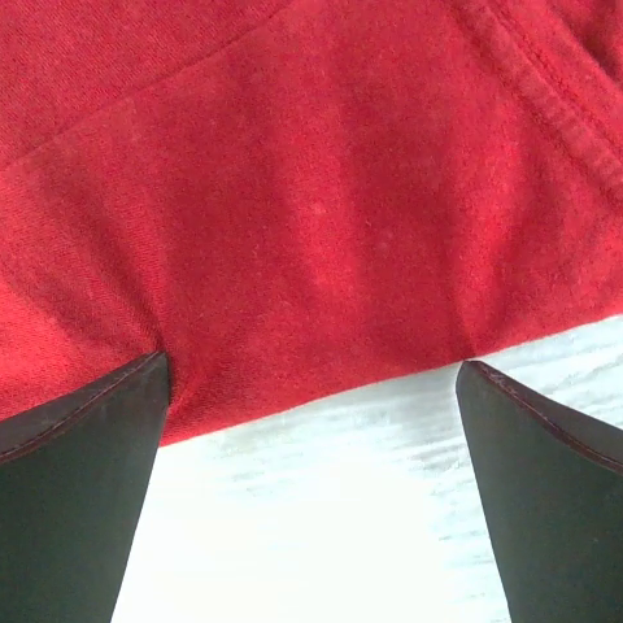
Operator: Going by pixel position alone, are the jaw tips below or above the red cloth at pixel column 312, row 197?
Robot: below
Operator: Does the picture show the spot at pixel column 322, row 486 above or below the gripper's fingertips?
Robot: below
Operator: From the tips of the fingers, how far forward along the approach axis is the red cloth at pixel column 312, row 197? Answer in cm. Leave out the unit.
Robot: 2.6
